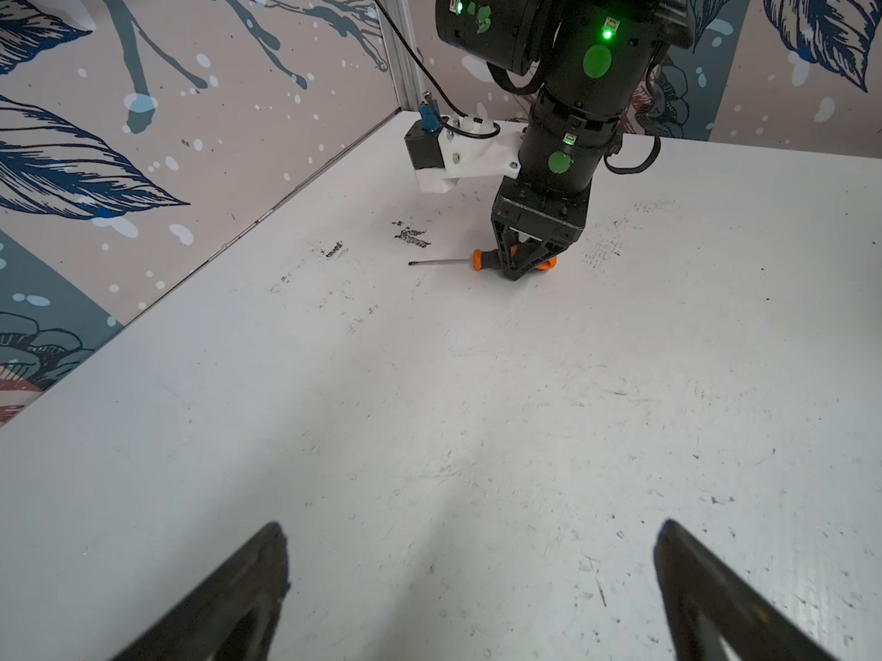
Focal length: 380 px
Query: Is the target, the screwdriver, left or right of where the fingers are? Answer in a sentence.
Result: Relative to my fingers, the screwdriver is on my right.
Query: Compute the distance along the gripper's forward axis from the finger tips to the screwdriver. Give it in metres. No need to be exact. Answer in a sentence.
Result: In the pointing direction, the distance still to close between the jaws and the screwdriver is 0.30m.
